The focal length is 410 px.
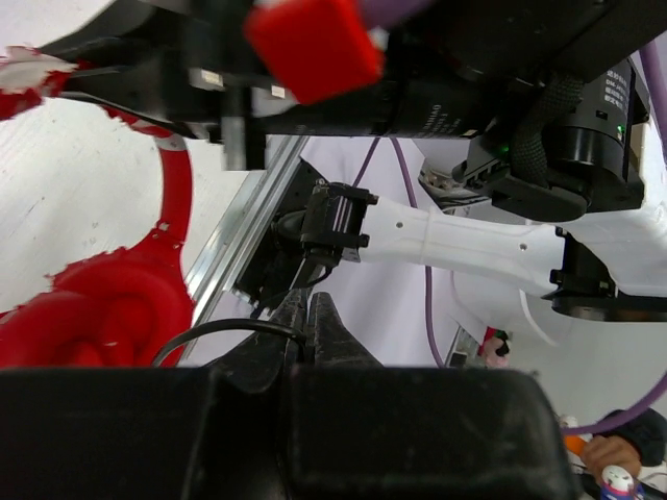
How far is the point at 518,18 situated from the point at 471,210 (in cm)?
76.0

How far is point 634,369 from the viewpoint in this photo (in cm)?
126.4

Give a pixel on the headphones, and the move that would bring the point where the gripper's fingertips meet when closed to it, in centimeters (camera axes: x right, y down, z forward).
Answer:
(99,314), offset (-11.9, 1.6, 7.3)

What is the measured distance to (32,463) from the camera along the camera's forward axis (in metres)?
0.030

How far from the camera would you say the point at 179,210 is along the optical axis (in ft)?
0.913

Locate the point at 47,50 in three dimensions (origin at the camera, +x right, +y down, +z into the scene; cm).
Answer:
(-12.3, -9.0, 17.8)

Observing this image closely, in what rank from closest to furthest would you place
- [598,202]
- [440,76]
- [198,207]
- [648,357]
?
[440,76], [598,202], [198,207], [648,357]

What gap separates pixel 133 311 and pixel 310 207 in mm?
245

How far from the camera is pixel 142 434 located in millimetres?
31

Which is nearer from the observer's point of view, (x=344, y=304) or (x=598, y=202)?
(x=598, y=202)

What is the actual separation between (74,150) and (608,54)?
42.0 centimetres

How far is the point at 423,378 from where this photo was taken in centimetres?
3.4

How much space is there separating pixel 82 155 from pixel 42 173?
1.54 inches

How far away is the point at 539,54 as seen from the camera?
13.7 cm

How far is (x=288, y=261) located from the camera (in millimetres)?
546

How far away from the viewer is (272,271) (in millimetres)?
530

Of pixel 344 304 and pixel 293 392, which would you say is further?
pixel 344 304

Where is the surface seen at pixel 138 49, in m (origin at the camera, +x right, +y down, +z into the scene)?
(-0.074, -0.081, 0.160)
